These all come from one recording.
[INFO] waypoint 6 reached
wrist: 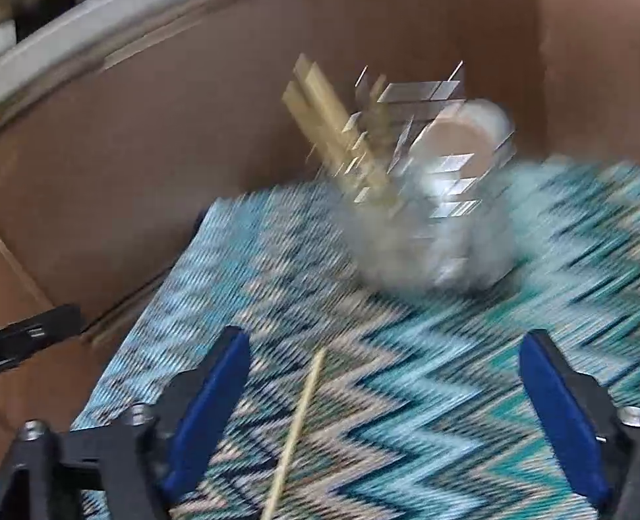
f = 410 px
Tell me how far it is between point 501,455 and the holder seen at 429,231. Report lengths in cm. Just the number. 16.7
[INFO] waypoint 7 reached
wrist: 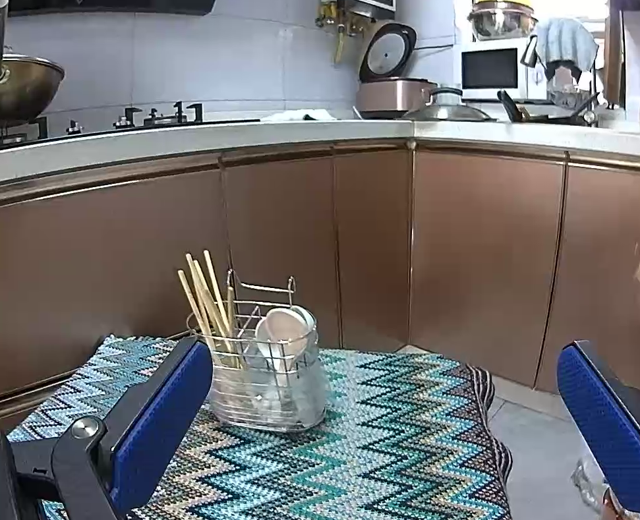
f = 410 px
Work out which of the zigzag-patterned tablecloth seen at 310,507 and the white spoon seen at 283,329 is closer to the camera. zigzag-patterned tablecloth
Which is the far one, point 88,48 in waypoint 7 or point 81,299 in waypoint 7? point 88,48 in waypoint 7
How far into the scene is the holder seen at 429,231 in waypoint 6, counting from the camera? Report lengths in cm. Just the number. 28.9
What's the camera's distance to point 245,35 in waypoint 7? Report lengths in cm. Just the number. 126.2
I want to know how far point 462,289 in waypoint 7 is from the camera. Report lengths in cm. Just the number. 110.9
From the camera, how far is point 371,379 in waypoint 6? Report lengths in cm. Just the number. 30.0
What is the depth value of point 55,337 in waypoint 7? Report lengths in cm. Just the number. 58.1
